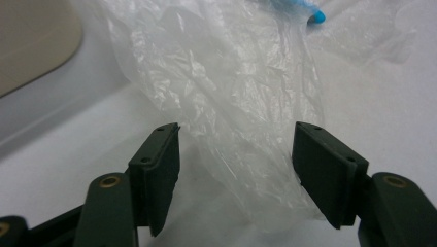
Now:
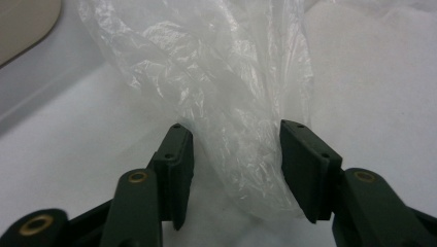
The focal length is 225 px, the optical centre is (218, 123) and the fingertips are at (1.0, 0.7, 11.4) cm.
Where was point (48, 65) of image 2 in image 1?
[64, 89]
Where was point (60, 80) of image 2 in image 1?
[74, 104]
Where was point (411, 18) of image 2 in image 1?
[386, 68]
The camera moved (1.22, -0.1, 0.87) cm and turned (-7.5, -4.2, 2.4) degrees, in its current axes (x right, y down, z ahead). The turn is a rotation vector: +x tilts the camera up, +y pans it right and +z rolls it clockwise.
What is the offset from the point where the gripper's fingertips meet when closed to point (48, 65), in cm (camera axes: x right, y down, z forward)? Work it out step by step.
In image 1: (64, 89)
Lens distortion: small
Corrected for the turn = (64, 89) rotated by (7.5, 4.2, -2.4) degrees = (82, 67)
Parallax in x = 82 − 48 = 34 px
Pixels from centre = 82 − 218 = -136 px
Depth = (focal length × move right − pixels from centre × move ahead) ÷ parallax = (225 × 1.22 − (-136) × 0.87) ÷ 34 = (274.5 − (-118.32)) ÷ 34 = 392.82 ÷ 34 = 11.6 cm
Right of the camera = (x − centre x) × depth ÷ focal length = (48 − 218) × 11.6 ÷ 225 = -8.8 cm
Down from the camera = (y − centre y) × depth ÷ focal length = (65 − 123) × 11.6 ÷ 225 = -3.0 cm
Offset = (right, down, depth) − fingertips = (-8.8, -3.0, 11.6) − (1.0, 0.7, 11.4) = (-9.8, -3.7, 0.2) cm
Would closing now pinch that exact spot? no
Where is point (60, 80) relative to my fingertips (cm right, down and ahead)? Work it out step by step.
In image 1: (74, 104)
Lens distortion: small
Corrected for the turn = (74, 104) rotated by (7.5, 4.2, -2.4) degrees = (93, 81)
Parallax in x = 93 − 60 = 33 px
Pixels from centre = 93 − 218 = -125 px
Depth = (focal length × move right − pixels from centre × move ahead) ÷ parallax = (225 × 1.22 − (-125) × 0.87) ÷ 33 = (274.5 − (-108.75)) ÷ 33 = 383.25 ÷ 33 = 11.6 cm
Right of the camera ≈ -8.3 cm
Down from the camera ≈ -2.3 cm
Offset = (right, down, depth) − fingertips = (-8.3, -2.3, 11.6) − (1.0, 0.7, 11.4) = (-9.3, -3.0, 0.2) cm
Would closing now pinch that exact spot? no
